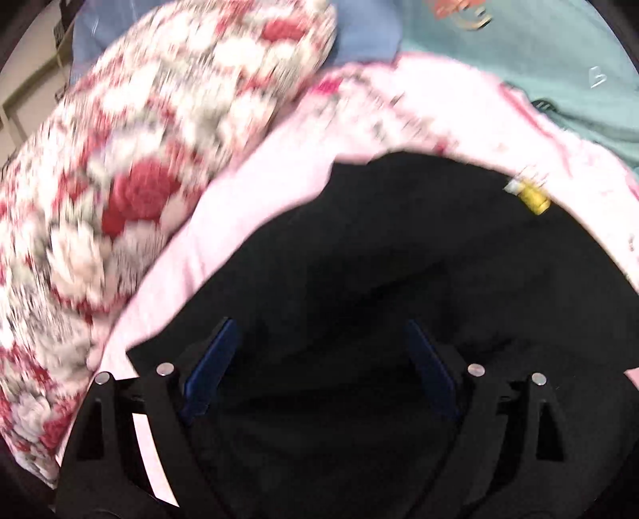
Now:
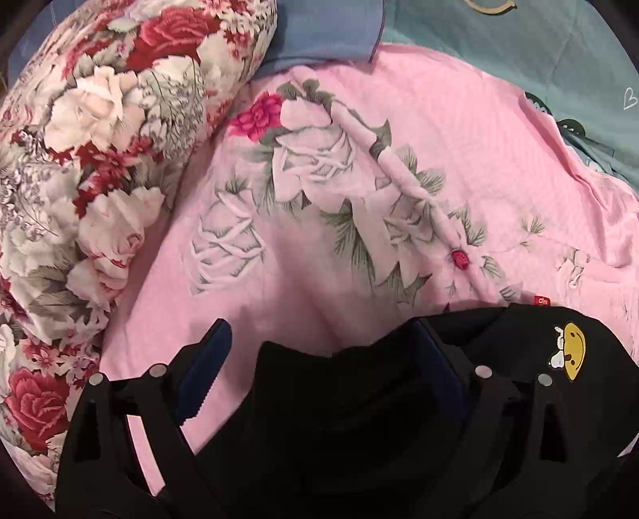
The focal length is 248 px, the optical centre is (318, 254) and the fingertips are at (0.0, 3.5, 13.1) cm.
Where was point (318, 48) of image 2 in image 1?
[360, 54]
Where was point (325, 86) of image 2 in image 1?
[366, 74]
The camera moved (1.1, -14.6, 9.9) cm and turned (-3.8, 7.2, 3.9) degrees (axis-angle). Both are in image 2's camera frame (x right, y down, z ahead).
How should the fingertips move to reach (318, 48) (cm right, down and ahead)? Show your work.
Same point in image 1: (360, 54)
Lens distortion: too large to triangulate
Estimated depth ≈ 20.0 cm
Right of the camera ≈ 0.0 cm
Down from the camera ≈ -22.3 cm
From the fingertips = (right, down, depth) - fingertips = (0.0, -22.3, 20.0) - (0.0, 3.5, 13.1) = (0.0, -25.8, 6.9) cm
Between the fingers? no
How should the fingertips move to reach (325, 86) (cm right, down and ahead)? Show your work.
Same point in image 1: (366, 74)
Lens distortion: too large to triangulate
Estimated depth ≈ 20.1 cm
Right of the camera ≈ 0.7 cm
Down from the camera ≈ -16.4 cm
From the fingertips = (right, down, depth) - fingertips = (0.7, -16.4, 20.1) - (0.0, 3.5, 13.1) = (0.7, -19.9, 7.0) cm
Between the fingers? no
